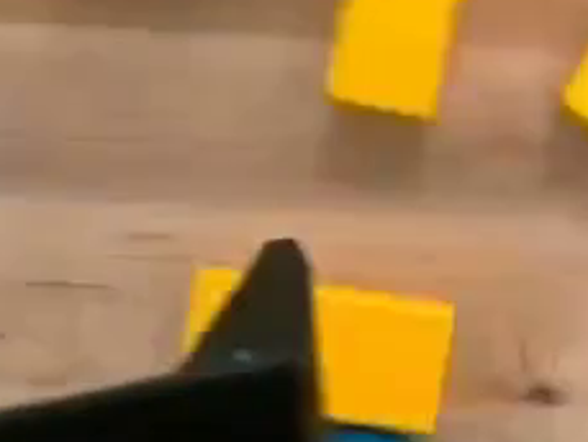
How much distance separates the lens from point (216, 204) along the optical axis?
22.1 centimetres

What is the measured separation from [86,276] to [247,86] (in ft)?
0.20

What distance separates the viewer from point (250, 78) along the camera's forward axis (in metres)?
0.22

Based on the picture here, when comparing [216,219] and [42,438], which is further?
[216,219]

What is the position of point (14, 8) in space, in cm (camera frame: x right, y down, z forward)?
(-6.9, -5.5, 22.9)

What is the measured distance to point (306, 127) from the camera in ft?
0.71

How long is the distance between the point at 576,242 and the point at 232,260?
87mm

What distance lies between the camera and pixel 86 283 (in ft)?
0.74

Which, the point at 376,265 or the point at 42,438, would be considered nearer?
the point at 42,438

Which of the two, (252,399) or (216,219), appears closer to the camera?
(252,399)

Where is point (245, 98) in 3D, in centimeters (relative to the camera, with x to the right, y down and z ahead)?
(-1.2, -3.1, 22.0)

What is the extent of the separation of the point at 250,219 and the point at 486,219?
6.0 centimetres

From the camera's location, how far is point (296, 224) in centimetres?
21.8

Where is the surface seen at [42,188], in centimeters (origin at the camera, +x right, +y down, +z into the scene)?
(-6.1, -0.9, 22.8)

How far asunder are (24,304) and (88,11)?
75mm

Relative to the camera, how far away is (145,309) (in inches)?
8.83

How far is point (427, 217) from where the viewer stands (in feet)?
0.70

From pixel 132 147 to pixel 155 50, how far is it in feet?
0.08

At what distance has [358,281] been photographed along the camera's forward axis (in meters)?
0.21

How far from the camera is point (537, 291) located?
208 mm

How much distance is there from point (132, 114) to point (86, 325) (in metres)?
0.05
